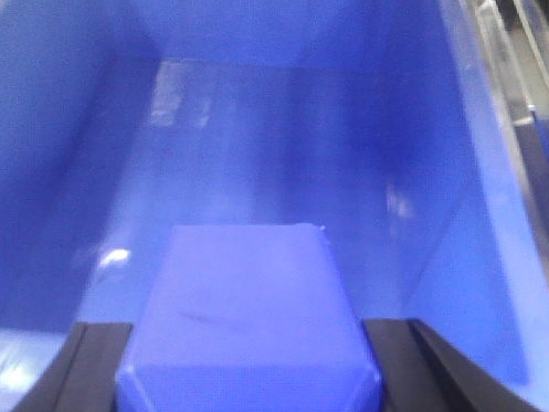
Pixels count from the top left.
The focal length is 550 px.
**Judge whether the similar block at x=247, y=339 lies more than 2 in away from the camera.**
yep

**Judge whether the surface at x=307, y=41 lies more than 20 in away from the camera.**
yep

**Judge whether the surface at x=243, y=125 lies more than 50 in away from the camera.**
nope

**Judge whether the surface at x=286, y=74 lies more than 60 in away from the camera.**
nope

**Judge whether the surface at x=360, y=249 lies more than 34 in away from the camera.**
nope

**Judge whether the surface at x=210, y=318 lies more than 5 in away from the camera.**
nope

